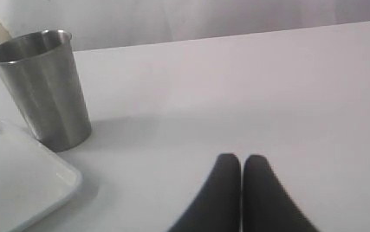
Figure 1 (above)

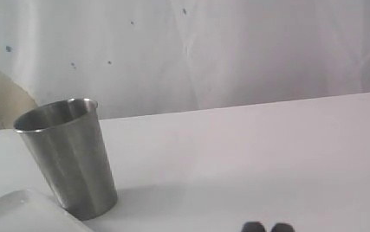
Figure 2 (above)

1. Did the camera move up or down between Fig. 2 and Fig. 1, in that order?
down
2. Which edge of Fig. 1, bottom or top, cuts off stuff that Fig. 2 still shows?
top
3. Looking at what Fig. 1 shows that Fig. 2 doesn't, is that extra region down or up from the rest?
down
